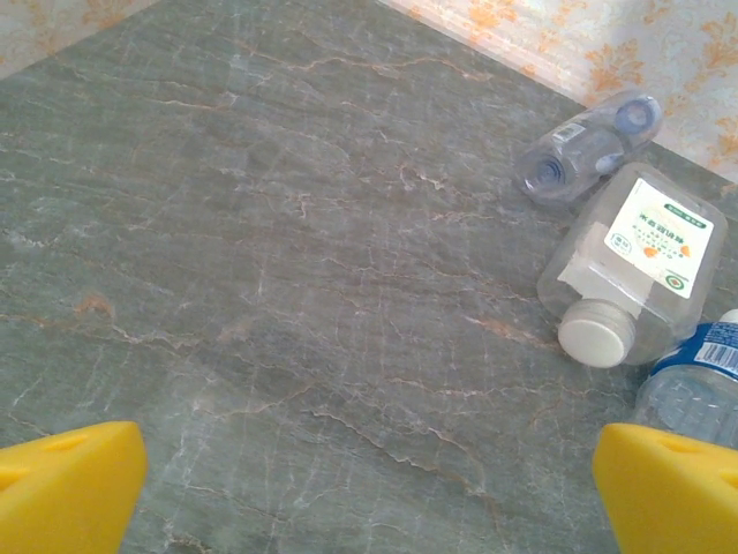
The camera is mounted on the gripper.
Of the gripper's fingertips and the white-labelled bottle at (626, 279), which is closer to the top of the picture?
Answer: The white-labelled bottle at (626, 279).
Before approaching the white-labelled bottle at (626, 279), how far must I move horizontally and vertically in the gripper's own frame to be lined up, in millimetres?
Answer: 154 mm to the right, 46 mm down.
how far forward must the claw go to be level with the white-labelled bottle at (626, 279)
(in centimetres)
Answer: Approximately 17.6 cm.
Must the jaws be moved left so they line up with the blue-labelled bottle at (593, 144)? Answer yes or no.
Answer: No.
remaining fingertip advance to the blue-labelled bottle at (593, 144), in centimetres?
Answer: Approximately 28.0 cm.
